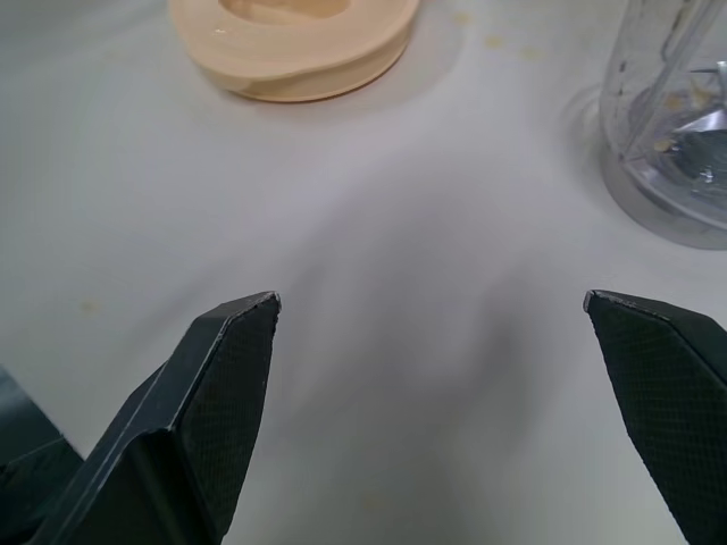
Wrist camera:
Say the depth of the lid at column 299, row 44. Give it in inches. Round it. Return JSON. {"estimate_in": 8}
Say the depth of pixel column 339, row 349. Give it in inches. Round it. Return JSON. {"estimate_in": 6}
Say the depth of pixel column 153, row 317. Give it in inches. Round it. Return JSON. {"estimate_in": 6}
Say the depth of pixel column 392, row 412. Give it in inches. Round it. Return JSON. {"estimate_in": 5}
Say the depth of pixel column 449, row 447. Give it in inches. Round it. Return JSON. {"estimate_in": 5}
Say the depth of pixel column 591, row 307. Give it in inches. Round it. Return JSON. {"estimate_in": 4}
